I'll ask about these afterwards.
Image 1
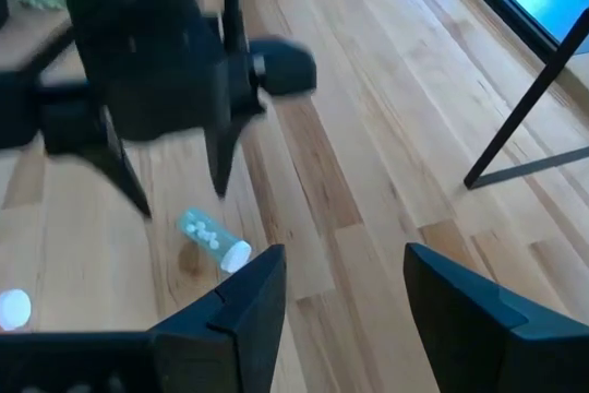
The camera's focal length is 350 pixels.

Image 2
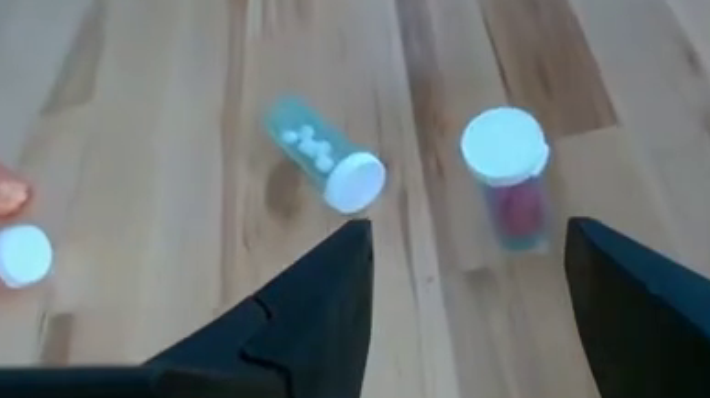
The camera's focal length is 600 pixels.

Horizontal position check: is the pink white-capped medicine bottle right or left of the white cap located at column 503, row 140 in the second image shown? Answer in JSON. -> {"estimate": "left"}
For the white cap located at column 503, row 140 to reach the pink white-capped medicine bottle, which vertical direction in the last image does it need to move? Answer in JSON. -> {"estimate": "down"}
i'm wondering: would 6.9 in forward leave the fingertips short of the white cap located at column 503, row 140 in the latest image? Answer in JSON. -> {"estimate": false}
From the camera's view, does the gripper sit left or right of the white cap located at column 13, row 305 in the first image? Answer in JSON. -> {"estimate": "right"}
